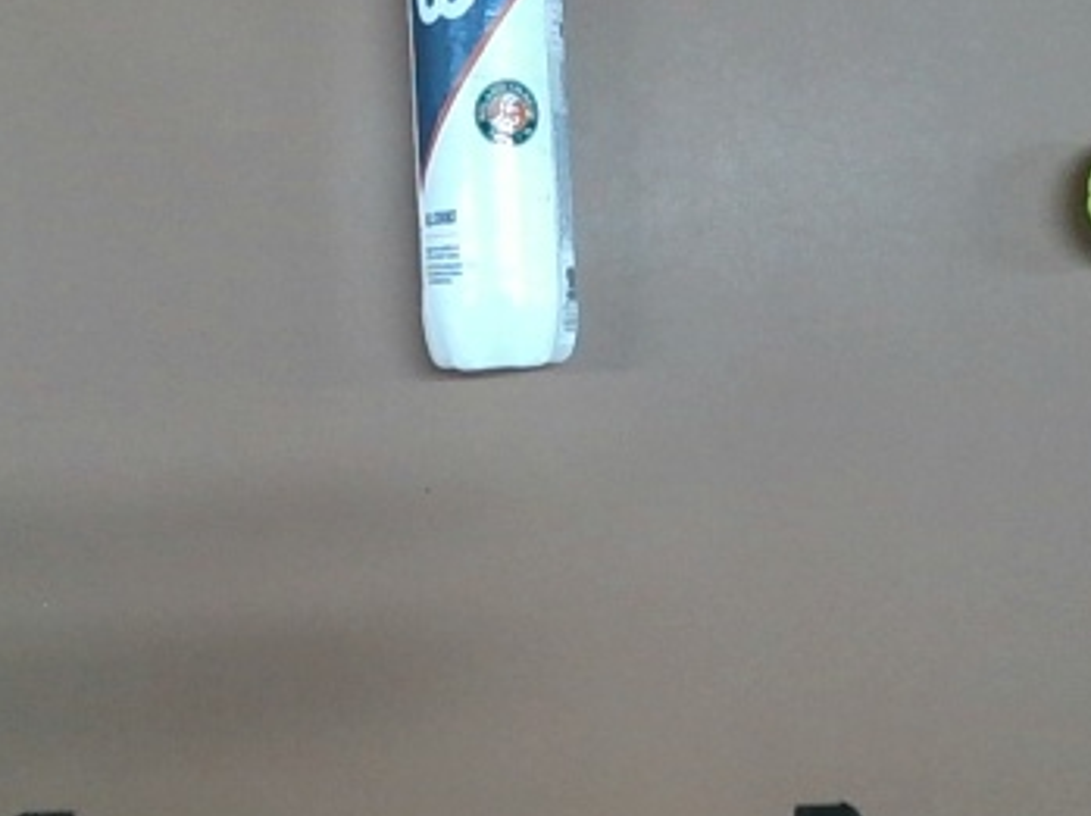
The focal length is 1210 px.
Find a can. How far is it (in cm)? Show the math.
Location: (489, 54)
Edges: (414, 138), (567, 132)
Apparent span = sqrt((567 - 414)**2 + (138 - 132)**2) = 153 px
Actual span ~ 7.1 cm
Distance from the camera = focal length * actual span / apparent span = 1210 * 7.1 / 153 = 56.2 cm
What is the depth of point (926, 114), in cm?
61.7
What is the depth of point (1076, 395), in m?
0.629
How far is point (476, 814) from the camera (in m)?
0.643
